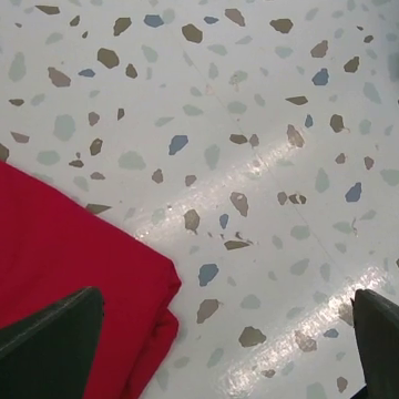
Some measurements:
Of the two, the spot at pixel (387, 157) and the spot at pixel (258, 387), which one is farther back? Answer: spot at pixel (387, 157)
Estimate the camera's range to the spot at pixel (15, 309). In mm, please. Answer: 293
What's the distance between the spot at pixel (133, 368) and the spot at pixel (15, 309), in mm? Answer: 86
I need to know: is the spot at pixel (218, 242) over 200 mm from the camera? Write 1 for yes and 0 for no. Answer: 1
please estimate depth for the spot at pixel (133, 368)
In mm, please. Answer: 286
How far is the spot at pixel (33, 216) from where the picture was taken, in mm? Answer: 313
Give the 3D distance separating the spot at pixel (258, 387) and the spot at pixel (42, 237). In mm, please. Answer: 185
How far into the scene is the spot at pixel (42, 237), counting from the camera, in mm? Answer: 308
